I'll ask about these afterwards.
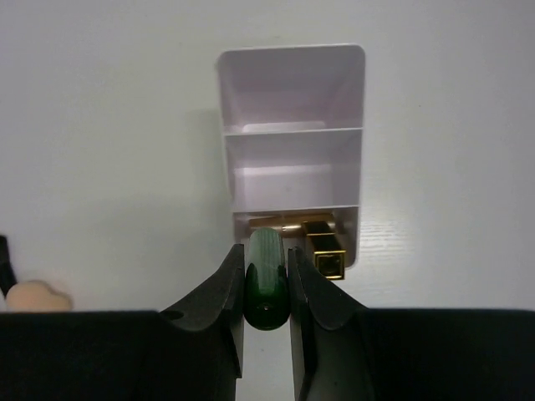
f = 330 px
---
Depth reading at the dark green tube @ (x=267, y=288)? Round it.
11 cm

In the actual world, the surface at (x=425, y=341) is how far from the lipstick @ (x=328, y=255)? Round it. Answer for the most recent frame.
20 cm

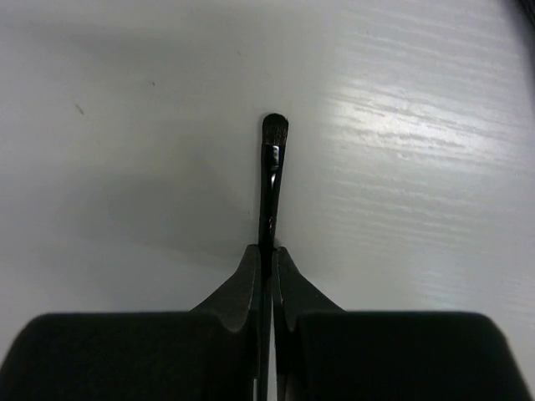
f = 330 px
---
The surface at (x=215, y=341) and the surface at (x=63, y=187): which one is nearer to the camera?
The surface at (x=215, y=341)

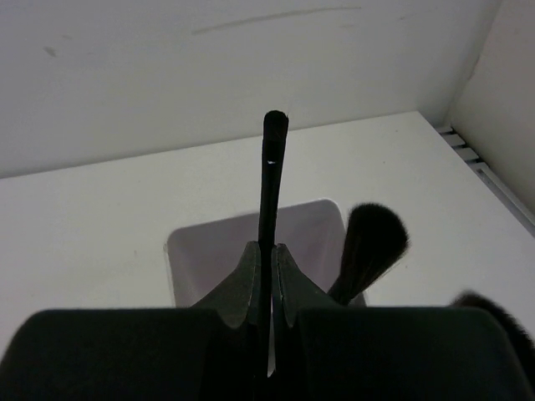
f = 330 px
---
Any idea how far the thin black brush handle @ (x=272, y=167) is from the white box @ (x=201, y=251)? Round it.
8 cm

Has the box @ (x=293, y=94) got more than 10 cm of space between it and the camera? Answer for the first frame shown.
Yes

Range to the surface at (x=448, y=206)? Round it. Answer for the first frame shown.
33 cm

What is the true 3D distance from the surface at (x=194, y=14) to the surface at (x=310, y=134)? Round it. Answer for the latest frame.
19 cm

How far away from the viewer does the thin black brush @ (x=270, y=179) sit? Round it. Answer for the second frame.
14 cm

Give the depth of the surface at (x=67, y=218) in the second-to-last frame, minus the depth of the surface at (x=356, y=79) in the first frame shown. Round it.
-7 cm

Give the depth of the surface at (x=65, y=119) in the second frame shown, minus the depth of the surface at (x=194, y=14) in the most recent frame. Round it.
-17 cm

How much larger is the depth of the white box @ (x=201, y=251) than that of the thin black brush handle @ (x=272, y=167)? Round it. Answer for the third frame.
5 cm

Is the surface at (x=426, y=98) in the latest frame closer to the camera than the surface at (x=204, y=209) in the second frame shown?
No

